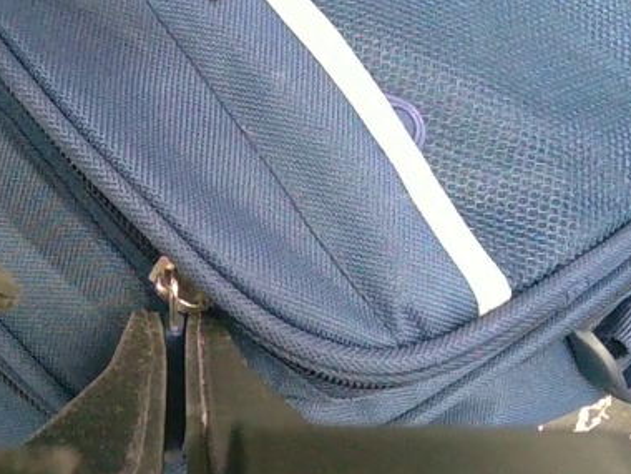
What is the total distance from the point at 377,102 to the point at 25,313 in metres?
0.090

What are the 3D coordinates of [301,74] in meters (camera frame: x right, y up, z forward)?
(-0.003, 0.034, 0.152)

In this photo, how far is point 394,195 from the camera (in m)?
0.156

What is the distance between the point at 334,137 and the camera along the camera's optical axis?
15.2 cm

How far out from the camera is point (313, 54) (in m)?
0.156

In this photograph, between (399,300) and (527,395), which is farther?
(527,395)

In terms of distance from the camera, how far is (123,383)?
0.320 feet

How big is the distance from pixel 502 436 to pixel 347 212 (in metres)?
0.114

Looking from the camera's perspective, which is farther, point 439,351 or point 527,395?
point 527,395

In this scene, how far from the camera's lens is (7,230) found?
0.491 ft

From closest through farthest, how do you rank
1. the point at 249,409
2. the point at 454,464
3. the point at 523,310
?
the point at 454,464
the point at 249,409
the point at 523,310

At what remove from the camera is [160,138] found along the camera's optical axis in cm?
14.0

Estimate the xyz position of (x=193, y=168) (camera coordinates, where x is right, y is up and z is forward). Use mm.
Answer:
(-24, 13, 140)

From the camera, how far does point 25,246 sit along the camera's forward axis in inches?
5.91

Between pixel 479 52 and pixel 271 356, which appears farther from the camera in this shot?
pixel 479 52

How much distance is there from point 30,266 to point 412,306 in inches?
3.20

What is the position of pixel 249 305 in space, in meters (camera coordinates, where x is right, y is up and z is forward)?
(-0.013, -0.013, 0.137)

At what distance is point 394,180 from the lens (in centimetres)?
15.7

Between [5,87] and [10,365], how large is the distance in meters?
0.060

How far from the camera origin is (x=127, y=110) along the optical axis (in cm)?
13.9

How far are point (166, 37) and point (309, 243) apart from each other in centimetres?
5.1

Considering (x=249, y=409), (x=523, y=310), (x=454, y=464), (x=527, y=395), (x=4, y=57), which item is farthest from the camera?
(x=527, y=395)

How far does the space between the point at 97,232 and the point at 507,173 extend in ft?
0.306
